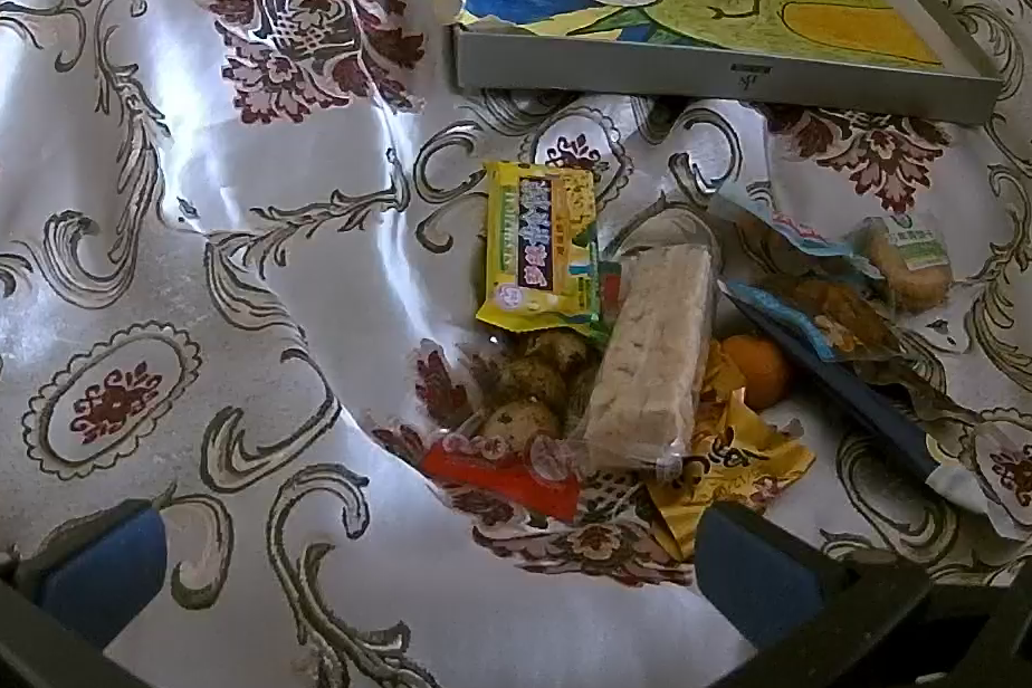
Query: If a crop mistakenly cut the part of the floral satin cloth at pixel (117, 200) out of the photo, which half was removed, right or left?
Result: Left
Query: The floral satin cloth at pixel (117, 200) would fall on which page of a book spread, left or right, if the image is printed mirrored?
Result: Right
